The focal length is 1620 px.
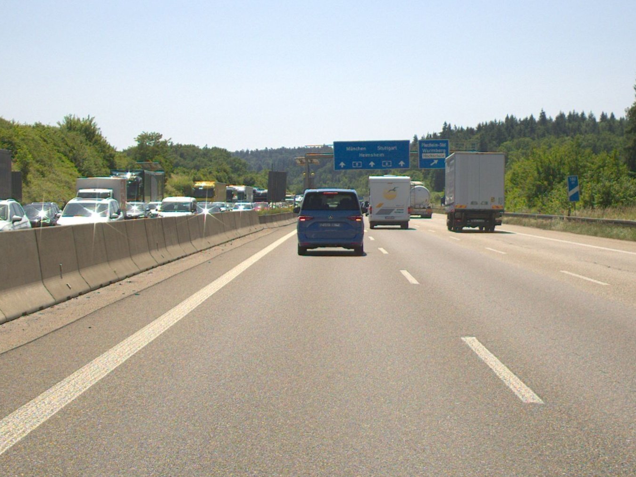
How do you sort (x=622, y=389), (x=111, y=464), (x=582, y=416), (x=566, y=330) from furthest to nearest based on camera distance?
(x=566, y=330), (x=622, y=389), (x=582, y=416), (x=111, y=464)

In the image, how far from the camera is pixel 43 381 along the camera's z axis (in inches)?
532

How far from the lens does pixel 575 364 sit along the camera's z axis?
15065mm

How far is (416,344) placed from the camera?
17189 millimetres

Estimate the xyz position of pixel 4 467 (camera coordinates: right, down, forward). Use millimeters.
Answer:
(-1776, 1286, 9197)

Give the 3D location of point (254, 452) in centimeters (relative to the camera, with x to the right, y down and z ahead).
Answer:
(-39, 128, 978)

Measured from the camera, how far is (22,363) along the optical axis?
1503cm

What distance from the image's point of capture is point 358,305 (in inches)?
910

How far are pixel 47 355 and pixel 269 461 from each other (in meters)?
6.70

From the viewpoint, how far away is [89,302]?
78.7 feet

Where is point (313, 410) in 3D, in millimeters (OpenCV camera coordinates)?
(-30, 1234, 11706)

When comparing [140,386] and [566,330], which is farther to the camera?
[566,330]

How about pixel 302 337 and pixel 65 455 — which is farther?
pixel 302 337

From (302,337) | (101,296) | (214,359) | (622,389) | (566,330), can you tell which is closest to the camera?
(622,389)

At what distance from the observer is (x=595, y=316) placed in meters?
21.0

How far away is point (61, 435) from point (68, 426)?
0.43 metres

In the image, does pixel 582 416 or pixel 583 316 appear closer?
pixel 582 416

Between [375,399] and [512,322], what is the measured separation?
8.21 m

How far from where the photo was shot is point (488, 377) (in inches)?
549

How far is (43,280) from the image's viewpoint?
2301cm

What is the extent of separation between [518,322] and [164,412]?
9310mm

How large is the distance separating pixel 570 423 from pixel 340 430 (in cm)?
166

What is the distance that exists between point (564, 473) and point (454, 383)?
14.6ft
